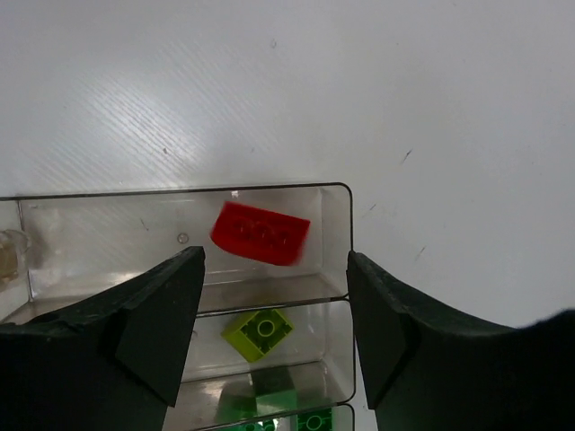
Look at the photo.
With the yellow-green brick at <260, 329> set to zero depth, the spot at <567, 158> sits at 7.4 centimetres.
The spot at <490, 312> lies at roughly 34.5 centimetres from the camera.
Between the spot at <307, 398> and the spot at <548, 92>, the one that comes first in depth is the spot at <307, 398>.
From where the picture was taken, the red brick at <261, 234> is about 25.2 centimetres away.
The real-world distance between the yellow-green brick at <260, 329> and the spot at <3, 125> is approximately 23.2 centimetres.
Relative to the camera, the spot at <234, 347> sits at a depth of 27.0 centimetres.
